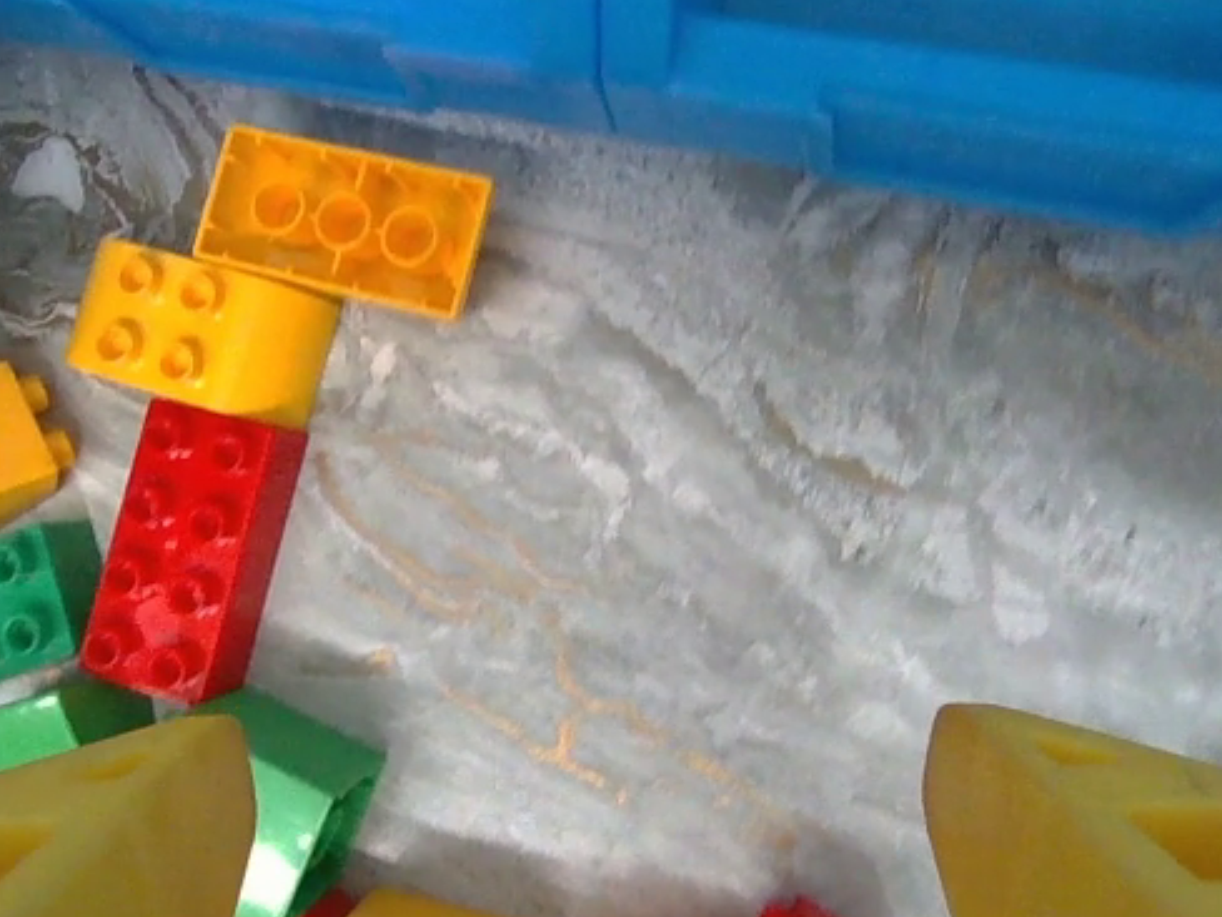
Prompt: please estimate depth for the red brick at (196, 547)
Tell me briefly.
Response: Roughly 21.5 cm.

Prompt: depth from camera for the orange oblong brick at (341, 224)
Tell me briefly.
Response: Estimated at 21.9 cm.

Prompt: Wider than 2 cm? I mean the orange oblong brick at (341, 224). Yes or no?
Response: yes

